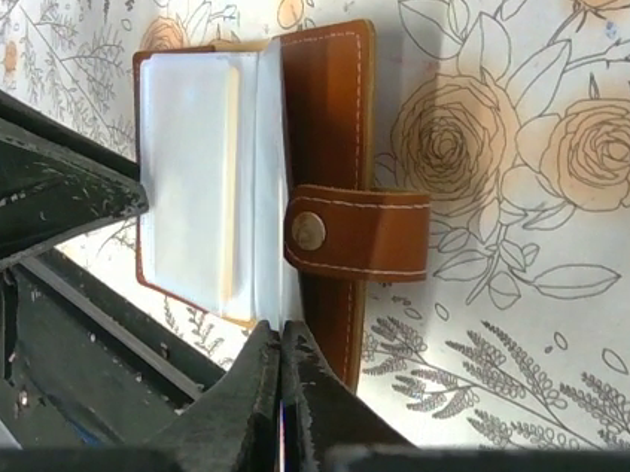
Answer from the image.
sensor-to-surface at x=580, y=311 distance ... 157 mm
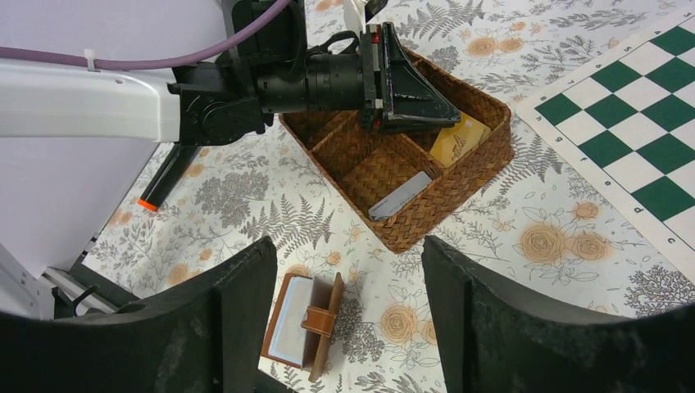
sensor-to-surface at x=118, y=262 distance ... 616 mm
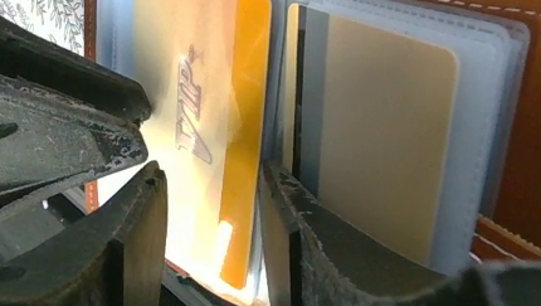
sensor-to-surface at x=244, y=18 distance ... 137 mm
